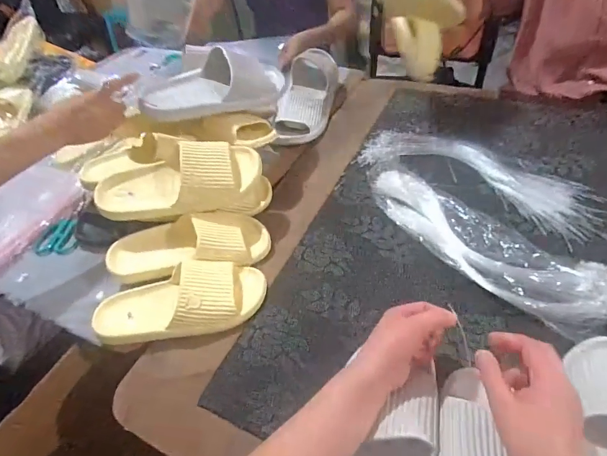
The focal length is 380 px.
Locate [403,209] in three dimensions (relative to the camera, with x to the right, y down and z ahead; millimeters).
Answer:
(176, -33, 662)

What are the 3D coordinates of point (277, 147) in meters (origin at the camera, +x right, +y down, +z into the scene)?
(-0.057, -0.174, 0.819)

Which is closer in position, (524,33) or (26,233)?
(26,233)

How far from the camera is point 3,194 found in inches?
28.09

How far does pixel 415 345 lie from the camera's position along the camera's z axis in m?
0.401

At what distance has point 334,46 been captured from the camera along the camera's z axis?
114.1cm

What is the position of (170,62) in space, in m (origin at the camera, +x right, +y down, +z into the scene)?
(-0.447, -0.555, 1.269)

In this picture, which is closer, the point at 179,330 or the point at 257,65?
the point at 179,330

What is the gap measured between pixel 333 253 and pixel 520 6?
80.5 cm

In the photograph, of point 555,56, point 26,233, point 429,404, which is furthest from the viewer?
point 555,56

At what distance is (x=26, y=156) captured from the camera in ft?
1.857

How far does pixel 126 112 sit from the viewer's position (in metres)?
0.633

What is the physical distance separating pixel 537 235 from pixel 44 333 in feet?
3.305

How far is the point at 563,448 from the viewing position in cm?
31.5

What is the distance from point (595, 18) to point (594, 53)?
0.074 meters

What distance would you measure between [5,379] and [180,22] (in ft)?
3.423

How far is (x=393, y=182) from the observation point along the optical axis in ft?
2.248

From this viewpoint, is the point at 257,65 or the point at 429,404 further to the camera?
the point at 257,65

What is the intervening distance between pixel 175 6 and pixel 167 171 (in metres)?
0.770

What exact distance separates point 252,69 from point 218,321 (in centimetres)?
46.1

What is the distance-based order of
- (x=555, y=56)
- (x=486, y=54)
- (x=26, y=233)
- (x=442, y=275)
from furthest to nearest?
(x=486, y=54)
(x=555, y=56)
(x=26, y=233)
(x=442, y=275)

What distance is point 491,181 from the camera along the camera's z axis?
27.80 inches

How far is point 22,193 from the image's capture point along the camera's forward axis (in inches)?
29.05
